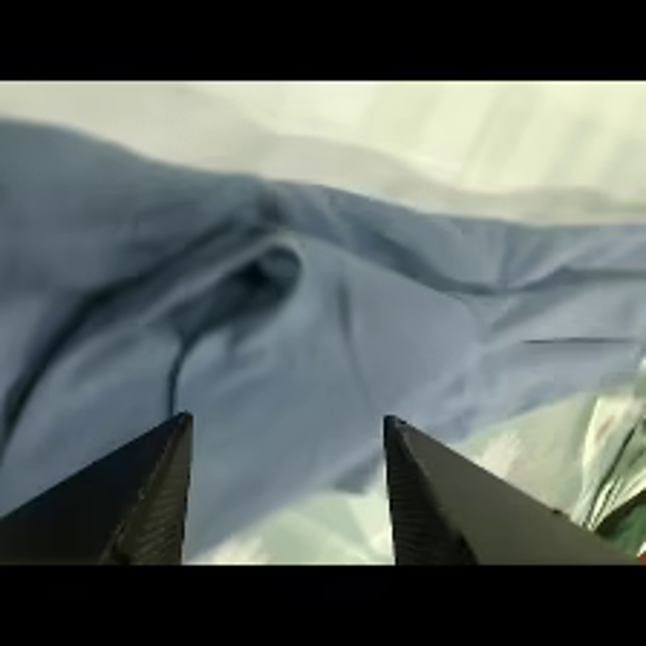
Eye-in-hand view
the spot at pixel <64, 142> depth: 176 millimetres
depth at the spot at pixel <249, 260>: 243 millimetres
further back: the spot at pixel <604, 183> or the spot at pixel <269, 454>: the spot at pixel <604, 183>
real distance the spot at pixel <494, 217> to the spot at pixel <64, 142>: 237 millimetres
